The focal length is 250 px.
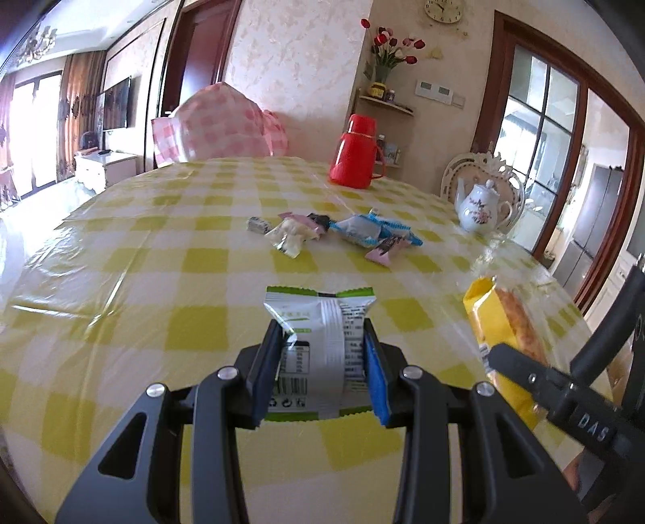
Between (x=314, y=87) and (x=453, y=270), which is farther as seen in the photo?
(x=314, y=87)

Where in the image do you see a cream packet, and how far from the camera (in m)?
[288,236], 0.333 m

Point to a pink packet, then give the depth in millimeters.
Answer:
(385, 250), 365 millimeters

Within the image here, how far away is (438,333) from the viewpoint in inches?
10.18

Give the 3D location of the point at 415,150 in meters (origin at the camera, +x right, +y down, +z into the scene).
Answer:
(0.593, -0.724, 1.381)

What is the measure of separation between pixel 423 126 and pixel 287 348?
1.629 meters

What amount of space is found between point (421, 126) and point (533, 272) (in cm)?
118.4

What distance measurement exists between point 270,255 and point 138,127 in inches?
123.28

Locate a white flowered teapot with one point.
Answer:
(480, 208)

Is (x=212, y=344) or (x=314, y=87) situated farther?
(x=314, y=87)

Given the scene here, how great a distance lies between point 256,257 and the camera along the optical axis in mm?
314

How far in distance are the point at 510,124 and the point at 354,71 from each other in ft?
4.080

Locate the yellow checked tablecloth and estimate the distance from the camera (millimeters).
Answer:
(161, 250), 281 millimeters

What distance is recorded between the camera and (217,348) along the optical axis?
18.8 cm

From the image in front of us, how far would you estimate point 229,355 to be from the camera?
0.606ft

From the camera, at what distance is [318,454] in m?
0.131

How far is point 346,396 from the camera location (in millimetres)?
95

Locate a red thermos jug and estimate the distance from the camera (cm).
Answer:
(355, 151), 69.4 cm

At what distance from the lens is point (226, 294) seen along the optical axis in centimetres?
24.6

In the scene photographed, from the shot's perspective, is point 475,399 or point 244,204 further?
point 244,204

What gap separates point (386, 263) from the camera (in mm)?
363

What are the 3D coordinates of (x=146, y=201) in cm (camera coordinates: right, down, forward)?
(-35.8, -12.9, 40.3)
